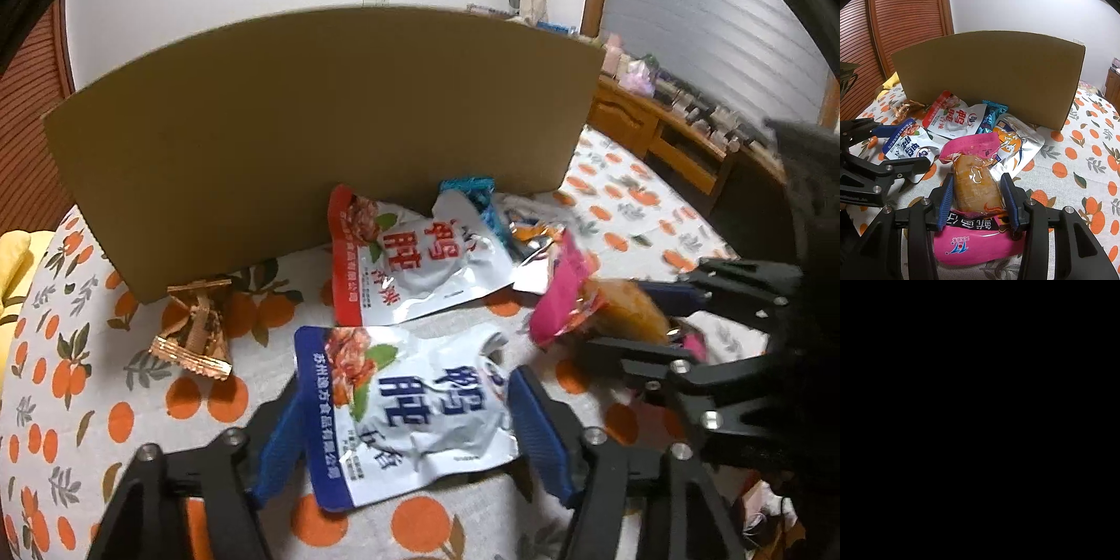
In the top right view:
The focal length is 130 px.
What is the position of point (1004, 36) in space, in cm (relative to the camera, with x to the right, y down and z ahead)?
(2.6, -10.9, 10.6)

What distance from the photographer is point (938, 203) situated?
0.075 meters

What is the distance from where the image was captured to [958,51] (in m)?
0.138

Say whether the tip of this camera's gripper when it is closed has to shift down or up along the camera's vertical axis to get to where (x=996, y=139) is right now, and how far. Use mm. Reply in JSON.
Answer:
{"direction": "up", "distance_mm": 40}

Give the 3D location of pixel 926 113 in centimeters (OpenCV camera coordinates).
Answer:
(-9.7, -4.9, 22.2)

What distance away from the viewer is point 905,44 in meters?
0.658

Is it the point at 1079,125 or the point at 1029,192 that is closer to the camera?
the point at 1029,192

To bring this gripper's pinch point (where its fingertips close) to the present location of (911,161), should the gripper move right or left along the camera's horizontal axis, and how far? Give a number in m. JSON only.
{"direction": "left", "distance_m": 0.066}

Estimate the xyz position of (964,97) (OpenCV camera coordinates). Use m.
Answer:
(-0.023, -0.065, 0.194)

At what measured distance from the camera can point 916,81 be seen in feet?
0.670

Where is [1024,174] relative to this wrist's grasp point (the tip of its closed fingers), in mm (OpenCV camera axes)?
(48, -4, 0)

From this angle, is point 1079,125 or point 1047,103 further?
point 1079,125

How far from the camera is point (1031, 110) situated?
16.5cm

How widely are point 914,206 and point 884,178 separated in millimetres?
43

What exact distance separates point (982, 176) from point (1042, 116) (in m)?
0.119

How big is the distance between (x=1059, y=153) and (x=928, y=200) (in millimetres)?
149

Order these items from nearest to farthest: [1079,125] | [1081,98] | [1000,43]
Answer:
1. [1000,43]
2. [1079,125]
3. [1081,98]

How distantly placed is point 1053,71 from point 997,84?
0.072 meters

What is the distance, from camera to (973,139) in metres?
0.124

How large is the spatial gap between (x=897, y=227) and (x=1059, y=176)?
0.152 m

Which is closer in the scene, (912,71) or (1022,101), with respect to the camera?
(1022,101)

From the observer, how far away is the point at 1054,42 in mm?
89

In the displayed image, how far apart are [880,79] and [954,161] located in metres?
0.922

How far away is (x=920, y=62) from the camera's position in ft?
0.553

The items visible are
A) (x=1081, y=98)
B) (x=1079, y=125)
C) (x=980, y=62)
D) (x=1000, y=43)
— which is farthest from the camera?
(x=1081, y=98)

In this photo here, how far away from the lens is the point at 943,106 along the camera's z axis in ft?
0.621

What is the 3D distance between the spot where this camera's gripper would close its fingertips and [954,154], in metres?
0.036
